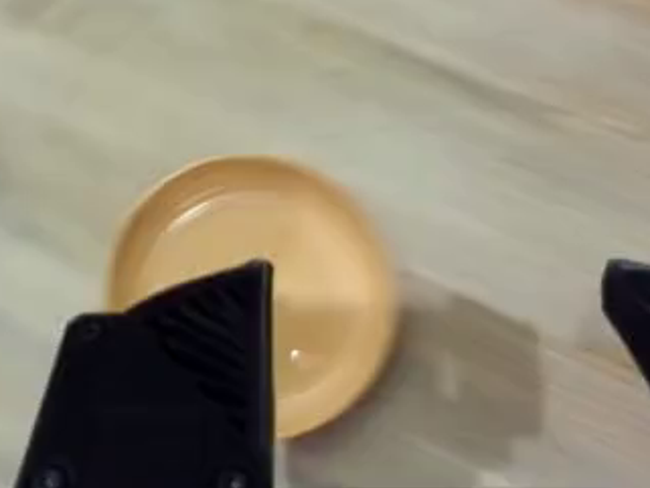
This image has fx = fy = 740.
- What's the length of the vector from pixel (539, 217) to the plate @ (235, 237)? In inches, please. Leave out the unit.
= 7.9
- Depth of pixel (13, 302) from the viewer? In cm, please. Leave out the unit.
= 47.4
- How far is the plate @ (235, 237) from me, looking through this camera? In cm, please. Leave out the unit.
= 48.4
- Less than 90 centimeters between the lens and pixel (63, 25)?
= Yes
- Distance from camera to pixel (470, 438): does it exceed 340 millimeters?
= Yes
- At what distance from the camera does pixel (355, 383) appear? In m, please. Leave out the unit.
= 0.457
